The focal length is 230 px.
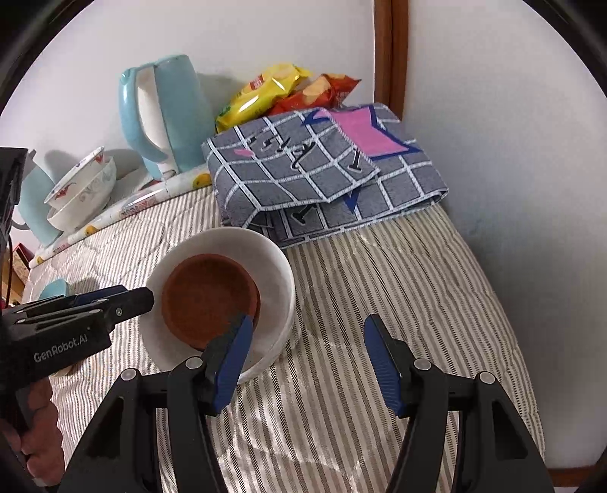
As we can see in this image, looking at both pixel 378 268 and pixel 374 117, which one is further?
pixel 374 117

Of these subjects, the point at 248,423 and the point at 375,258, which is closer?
the point at 248,423

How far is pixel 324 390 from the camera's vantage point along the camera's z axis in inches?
6.30

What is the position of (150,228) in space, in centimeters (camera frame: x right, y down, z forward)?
(-22.4, -4.3, 27.7)

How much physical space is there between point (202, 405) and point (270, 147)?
27.2 centimetres

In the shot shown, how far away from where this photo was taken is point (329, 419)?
0.479ft

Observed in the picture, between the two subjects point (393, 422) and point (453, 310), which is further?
point (453, 310)

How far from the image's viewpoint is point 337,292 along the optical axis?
20.8cm

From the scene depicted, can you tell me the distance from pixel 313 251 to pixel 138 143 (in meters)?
0.265

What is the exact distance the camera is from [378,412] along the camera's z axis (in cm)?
14.6

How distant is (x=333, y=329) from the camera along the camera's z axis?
188mm

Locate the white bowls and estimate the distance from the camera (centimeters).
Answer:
(273, 266), 16.8 centimeters

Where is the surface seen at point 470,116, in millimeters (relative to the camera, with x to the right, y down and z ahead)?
(256, -225, 252)

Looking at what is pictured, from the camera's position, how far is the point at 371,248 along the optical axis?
0.233m

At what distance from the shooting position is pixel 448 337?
6.81 inches

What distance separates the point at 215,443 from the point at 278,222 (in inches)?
8.60

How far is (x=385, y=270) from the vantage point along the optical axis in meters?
0.216

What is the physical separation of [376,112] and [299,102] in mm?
111
